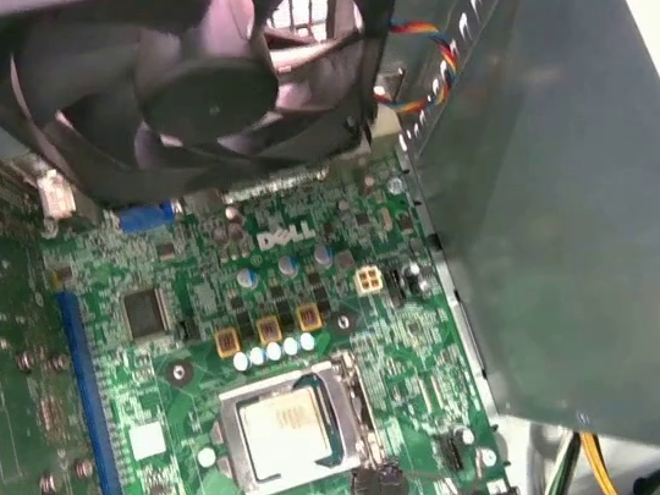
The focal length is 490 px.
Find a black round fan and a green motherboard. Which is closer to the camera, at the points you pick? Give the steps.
Black round fan: pixel (158, 93), depth ≈ 11.8 cm
Green motherboard: pixel (269, 340), depth ≈ 21.0 cm
Depths: 11.8 < 21.0
Closer to the camera: black round fan
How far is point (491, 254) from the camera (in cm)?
18.8
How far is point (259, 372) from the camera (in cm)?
21.3
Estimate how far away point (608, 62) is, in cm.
10.4
